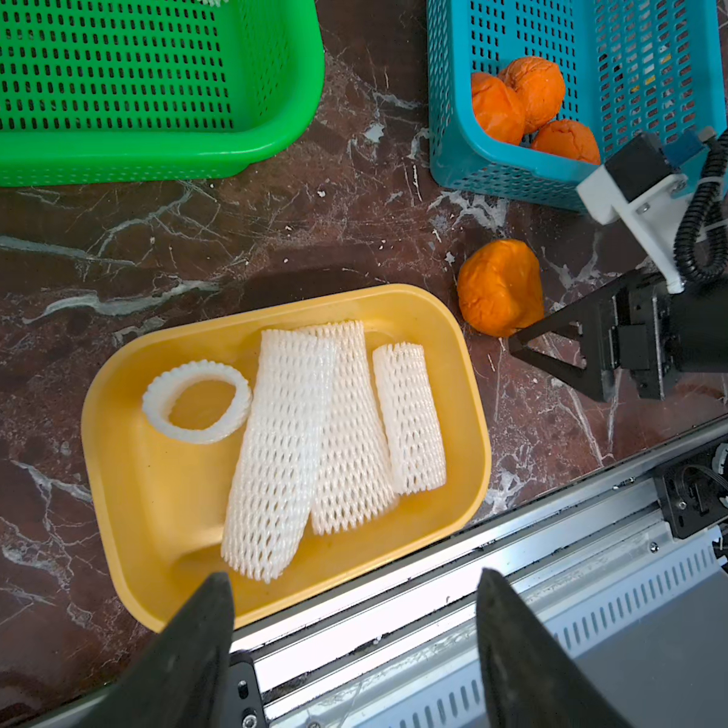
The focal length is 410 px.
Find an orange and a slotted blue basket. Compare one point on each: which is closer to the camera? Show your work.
Orange: at (498, 284), depth ≈ 32.7 cm
Slotted blue basket: at (636, 54), depth ≈ 40.4 cm
Depths: 32.7 < 40.4
Closer: orange
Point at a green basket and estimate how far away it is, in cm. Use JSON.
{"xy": [13, 92], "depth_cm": 27.6}
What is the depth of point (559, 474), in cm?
38.3
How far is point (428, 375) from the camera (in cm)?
31.9
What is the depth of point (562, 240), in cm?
41.6
